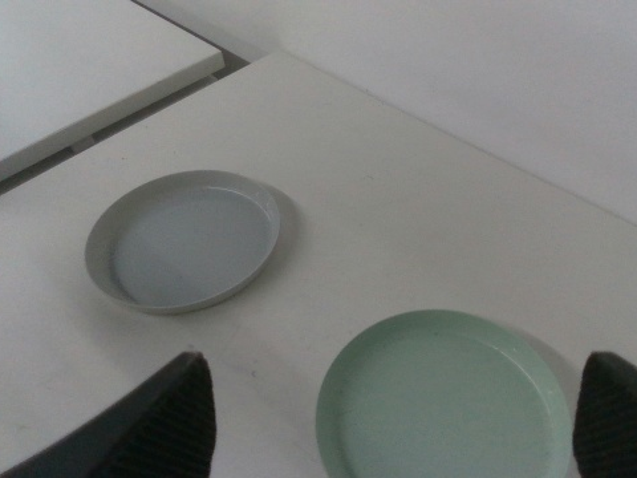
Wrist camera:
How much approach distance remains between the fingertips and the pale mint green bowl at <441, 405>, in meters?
0.305 m
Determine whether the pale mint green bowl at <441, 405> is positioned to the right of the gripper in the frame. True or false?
True
